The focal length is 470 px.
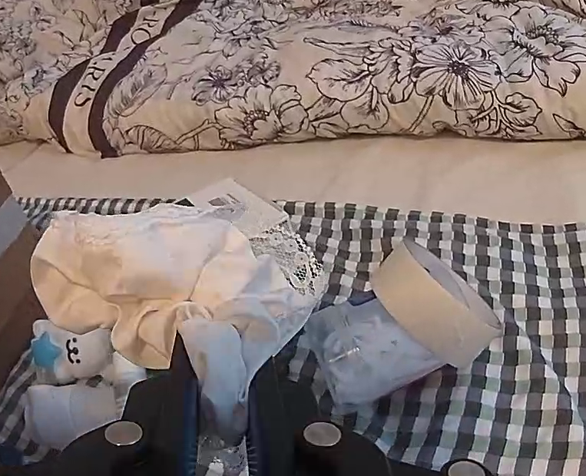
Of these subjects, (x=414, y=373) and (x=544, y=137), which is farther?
(x=544, y=137)

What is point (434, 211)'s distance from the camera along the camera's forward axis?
386 millimetres

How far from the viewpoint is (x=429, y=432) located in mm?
244

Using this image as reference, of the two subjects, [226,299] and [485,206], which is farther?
[485,206]

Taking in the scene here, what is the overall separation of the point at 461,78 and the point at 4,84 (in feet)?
2.666

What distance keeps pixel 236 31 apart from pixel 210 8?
124 millimetres

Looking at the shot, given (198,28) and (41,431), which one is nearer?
(41,431)

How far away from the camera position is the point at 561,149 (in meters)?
0.404

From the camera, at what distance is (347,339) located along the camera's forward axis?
0.816 feet

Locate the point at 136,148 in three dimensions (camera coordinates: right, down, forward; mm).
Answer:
(-202, -117, 585)

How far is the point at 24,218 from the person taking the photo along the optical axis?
0.358 m

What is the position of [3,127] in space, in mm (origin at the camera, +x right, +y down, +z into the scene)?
(-498, -192, 696)

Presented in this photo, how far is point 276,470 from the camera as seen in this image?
0.252ft

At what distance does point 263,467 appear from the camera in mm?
77

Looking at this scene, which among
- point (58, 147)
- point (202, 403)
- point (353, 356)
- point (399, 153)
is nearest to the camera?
point (202, 403)

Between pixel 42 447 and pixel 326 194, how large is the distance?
32.1 cm

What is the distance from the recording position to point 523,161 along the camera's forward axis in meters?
0.406

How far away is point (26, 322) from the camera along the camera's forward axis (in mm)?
355

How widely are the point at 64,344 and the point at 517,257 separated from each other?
329mm

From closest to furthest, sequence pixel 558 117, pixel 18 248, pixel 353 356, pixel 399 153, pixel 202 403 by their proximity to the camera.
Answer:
1. pixel 202 403
2. pixel 353 356
3. pixel 18 248
4. pixel 558 117
5. pixel 399 153

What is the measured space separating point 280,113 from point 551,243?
0.300 metres

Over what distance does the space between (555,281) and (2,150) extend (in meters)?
0.865

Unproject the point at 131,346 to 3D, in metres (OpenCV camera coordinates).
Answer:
(-0.045, 0.031, 0.126)
